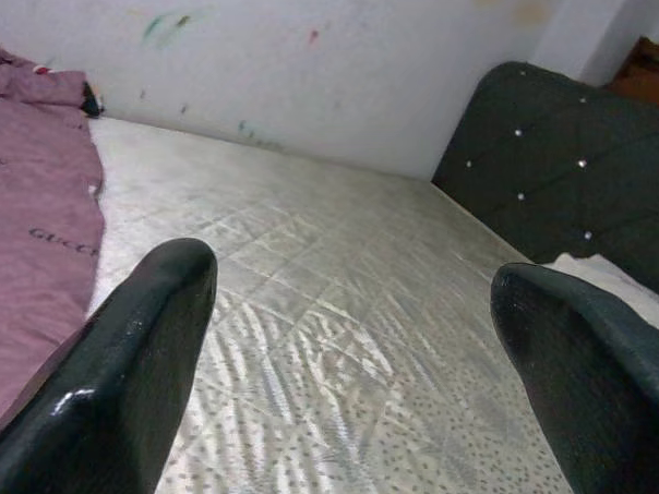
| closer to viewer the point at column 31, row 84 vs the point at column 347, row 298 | The point at column 347, row 298 |
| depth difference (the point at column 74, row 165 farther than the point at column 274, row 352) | 21 centimetres |
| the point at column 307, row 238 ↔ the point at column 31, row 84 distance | 79 centimetres |
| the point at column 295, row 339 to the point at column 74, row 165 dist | 60 centimetres |
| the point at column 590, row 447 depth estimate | 7 centimetres |
